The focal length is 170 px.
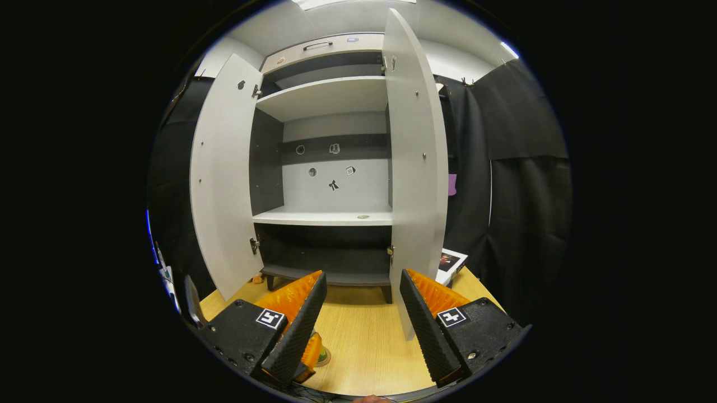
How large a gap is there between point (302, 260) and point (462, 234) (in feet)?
3.500

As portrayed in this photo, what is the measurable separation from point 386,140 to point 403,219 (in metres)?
0.446

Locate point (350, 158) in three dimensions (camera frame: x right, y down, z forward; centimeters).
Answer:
(-3.3, -26.1, 66.2)

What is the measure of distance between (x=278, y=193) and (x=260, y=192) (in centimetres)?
12.4

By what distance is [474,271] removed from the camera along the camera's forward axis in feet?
3.617

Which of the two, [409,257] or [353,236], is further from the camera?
[353,236]

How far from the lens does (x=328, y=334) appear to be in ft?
1.262

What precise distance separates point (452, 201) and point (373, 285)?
0.842 metres

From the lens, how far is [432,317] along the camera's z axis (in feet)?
0.241

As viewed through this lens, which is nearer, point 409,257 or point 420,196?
point 420,196

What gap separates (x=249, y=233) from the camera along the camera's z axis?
48.3 cm

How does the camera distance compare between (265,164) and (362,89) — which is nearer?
(362,89)

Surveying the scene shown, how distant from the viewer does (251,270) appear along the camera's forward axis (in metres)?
0.473

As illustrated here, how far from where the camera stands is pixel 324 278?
14.2 centimetres

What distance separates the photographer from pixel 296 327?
0.068 meters

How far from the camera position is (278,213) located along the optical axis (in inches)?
22.60

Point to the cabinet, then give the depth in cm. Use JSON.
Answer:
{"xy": [330, 179], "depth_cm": 69.4}

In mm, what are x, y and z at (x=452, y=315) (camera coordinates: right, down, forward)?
(52, 64, 64)
